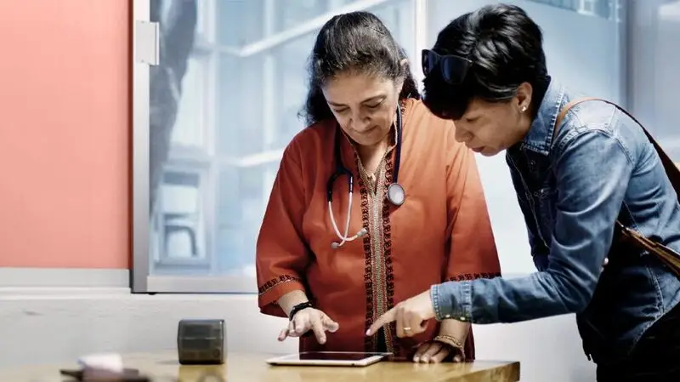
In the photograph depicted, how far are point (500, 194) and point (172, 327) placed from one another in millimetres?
1469

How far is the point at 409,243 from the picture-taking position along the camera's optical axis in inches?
86.1

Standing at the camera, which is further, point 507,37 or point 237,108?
point 237,108

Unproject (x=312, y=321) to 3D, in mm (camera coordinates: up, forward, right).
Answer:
(-302, 2109, -64)

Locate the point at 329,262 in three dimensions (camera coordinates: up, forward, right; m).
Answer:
(-0.17, 2.22, -0.03)

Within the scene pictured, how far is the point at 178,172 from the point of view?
311 cm

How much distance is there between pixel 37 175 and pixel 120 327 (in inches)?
21.2

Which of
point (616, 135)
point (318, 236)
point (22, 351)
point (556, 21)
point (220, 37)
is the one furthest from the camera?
point (556, 21)

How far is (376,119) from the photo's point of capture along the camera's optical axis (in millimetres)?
2188

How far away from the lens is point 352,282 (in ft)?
7.20

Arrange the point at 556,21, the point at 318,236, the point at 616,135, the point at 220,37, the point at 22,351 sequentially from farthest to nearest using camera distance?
the point at 556,21 > the point at 220,37 > the point at 22,351 > the point at 318,236 > the point at 616,135

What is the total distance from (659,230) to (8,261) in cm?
191

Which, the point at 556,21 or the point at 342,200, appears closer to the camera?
the point at 342,200

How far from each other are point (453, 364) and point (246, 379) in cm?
49

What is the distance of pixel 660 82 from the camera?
390cm

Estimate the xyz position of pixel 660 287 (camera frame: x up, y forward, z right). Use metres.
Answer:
(-0.19, 1.77, 0.62)

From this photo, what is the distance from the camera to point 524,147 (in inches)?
73.2

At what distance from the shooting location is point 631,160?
5.65ft

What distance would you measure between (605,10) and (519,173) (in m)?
2.34

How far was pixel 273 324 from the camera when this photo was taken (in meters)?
3.06

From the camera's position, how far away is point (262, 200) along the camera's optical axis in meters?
3.27

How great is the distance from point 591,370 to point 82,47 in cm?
226

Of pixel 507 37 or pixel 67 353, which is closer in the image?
pixel 507 37
